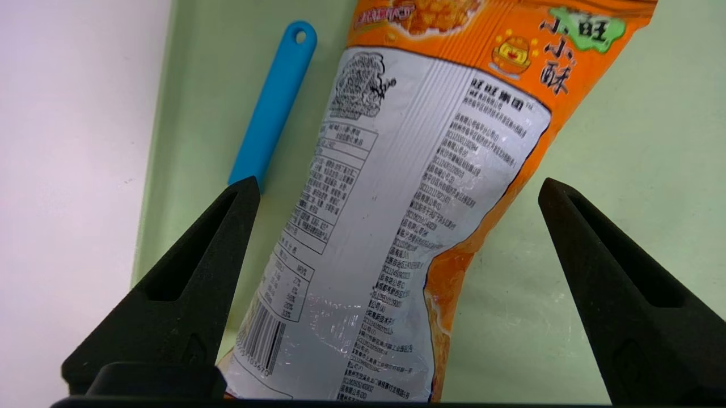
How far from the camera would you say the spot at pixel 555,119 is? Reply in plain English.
Around 114 mm.
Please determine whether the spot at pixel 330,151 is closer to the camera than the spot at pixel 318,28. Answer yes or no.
Yes
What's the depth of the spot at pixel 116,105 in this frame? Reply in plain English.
It's 184 mm away.
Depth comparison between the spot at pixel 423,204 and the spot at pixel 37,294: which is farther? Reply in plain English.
The spot at pixel 37,294.
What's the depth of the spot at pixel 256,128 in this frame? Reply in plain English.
Somewhere near 154 mm.
